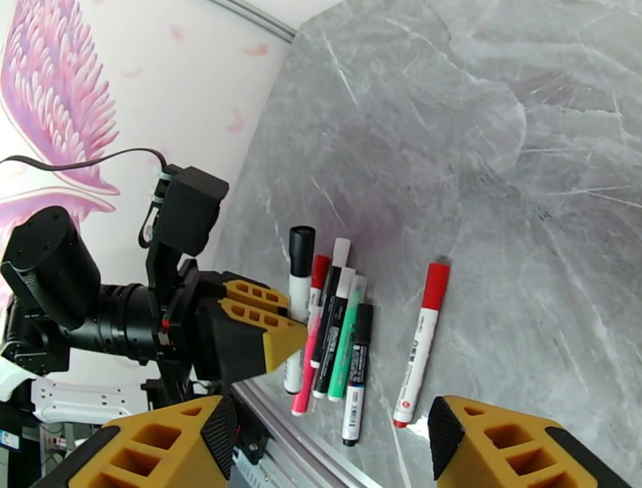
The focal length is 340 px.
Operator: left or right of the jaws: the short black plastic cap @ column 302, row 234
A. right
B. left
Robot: B
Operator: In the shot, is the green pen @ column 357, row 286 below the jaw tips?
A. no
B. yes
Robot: A
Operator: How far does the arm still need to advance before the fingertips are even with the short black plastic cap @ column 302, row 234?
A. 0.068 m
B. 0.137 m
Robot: B
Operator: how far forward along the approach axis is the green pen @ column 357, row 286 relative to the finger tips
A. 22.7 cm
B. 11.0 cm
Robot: A
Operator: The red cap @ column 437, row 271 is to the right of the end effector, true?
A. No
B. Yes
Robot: B
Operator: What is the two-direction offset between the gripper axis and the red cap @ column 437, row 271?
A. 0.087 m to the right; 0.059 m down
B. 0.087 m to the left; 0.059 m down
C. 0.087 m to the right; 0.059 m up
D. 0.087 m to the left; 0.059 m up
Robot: A
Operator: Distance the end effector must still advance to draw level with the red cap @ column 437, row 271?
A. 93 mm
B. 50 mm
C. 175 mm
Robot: C
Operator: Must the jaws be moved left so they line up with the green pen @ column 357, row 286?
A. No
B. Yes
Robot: A
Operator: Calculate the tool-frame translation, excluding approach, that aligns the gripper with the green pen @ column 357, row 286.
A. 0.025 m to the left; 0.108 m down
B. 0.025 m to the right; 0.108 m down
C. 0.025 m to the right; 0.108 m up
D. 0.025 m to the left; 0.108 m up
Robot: B
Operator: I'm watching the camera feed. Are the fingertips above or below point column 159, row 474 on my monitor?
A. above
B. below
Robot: A
